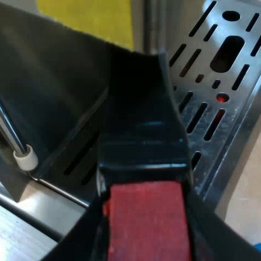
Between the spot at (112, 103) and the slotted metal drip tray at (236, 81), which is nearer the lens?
The spot at (112, 103), by the look of it.
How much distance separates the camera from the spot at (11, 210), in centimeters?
Maybe 23.9 centimeters.
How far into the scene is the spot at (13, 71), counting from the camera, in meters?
About 0.192 meters from the camera.
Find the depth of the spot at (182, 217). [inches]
It's 3.4 inches away.
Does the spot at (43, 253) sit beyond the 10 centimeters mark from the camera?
no
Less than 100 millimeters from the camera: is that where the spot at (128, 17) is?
yes
